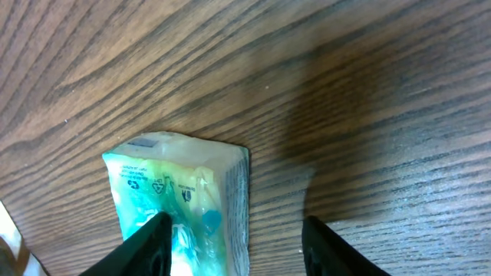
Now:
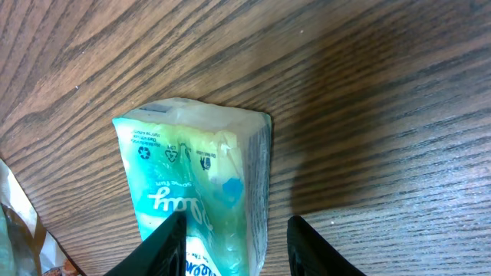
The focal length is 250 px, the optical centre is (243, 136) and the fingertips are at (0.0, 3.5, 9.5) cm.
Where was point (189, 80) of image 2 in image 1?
[171, 121]
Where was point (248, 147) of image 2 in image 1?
[225, 180]
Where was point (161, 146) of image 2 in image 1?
[148, 180]
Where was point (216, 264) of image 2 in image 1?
out of view
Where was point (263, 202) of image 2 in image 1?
[242, 228]
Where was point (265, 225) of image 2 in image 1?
[246, 249]
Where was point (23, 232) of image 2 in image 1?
[6, 255]
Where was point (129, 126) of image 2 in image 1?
[118, 162]
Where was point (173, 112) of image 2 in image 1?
[159, 147]
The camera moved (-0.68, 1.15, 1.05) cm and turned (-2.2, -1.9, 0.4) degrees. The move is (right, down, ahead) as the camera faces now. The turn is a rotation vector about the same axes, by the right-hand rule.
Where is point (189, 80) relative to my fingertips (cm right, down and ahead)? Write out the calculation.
Match in image 1: (171, 121)
Lens distortion: small
Corrected for the turn = (171, 121) rotated by (2.2, 1.9, -0.4) degrees = (180, 112)
Disparity in y = 112 - 80 = 32 px
Pixels from centre = 112 - 136 = -24 px
Depth = (focal length * move down - pixels from centre * move ahead) / disparity = (250 * 1.15 - (-24) * 1.05) / 32 = (287.5 - (-25.2)) / 32 = 312.7 / 32 = 9.8 cm
Right of the camera = (x - centre x) * depth / focal length = (189 - 243) * 9.8 / 250 = -2.1 cm
Down from the camera = (y - centre y) * depth / focal length = (80 - 136) * 9.8 / 250 = -2.2 cm
Offset = (right, down, depth) - fingertips = (-2.1, -2.2, 9.8) - (0.0, 3.5, 9.5) = (-2.1, -5.7, 0.3) cm
Between the fingers? no
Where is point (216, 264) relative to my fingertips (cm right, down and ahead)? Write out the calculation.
Match in image 1: out of view, so can't triangulate
Estimated depth: about 9.1 cm
Right of the camera = (x - centre x) * depth / focal length = (216 - 243) * 9.1 / 250 = -1.0 cm
Down from the camera = (y - centre y) * depth / focal length = (264 - 136) * 9.1 / 250 = 4.7 cm
Offset = (right, down, depth) - fingertips = (-1.0, 4.7, 9.1) - (0.0, 3.5, 9.5) = (-1.0, 1.2, -0.4) cm
Between the fingers? yes
